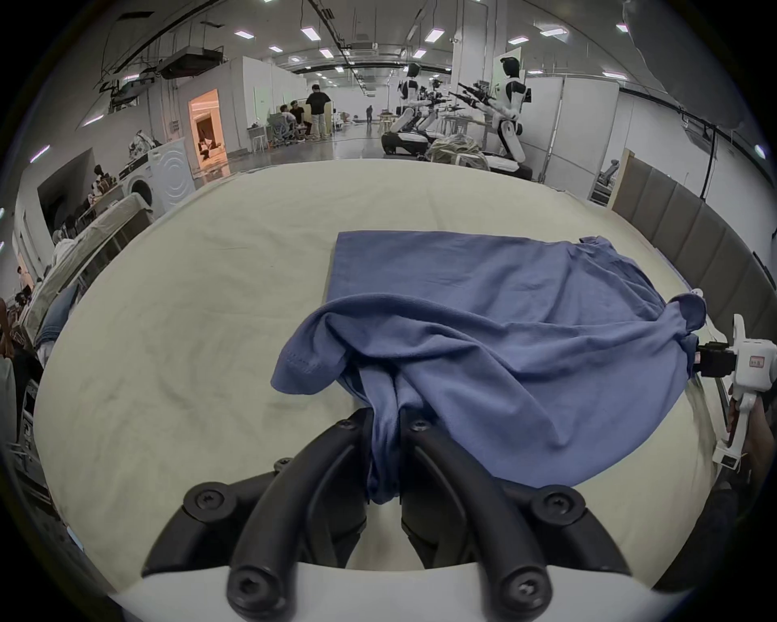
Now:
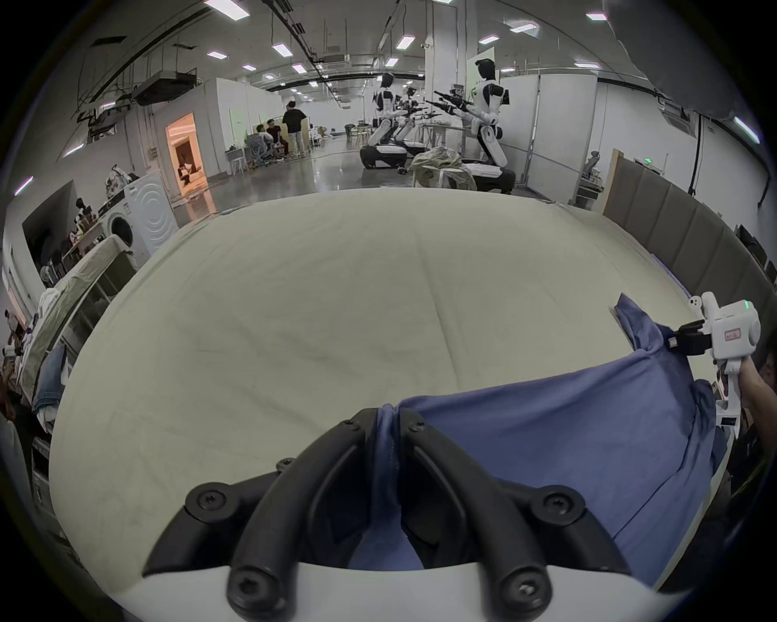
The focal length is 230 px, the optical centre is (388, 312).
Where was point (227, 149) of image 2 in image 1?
[249, 127]
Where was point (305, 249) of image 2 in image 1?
[328, 190]
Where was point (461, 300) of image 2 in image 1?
[461, 228]
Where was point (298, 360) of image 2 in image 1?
[314, 250]
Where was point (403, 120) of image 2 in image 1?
[426, 110]
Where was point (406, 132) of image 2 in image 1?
[429, 123]
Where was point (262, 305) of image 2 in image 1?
[286, 221]
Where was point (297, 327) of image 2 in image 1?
[316, 232]
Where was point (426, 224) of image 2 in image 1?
[437, 184]
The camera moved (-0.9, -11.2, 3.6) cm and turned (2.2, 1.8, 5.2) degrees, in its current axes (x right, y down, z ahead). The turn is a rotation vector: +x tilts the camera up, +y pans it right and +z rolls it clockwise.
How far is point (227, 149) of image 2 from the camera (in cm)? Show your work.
In image 1: (249, 127)
Lens distortion: too large to triangulate
Estimated depth ≈ 425.1 cm
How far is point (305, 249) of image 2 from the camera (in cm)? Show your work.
In image 1: (328, 190)
Lens distortion: too large to triangulate
Estimated depth ≈ 41.6 cm
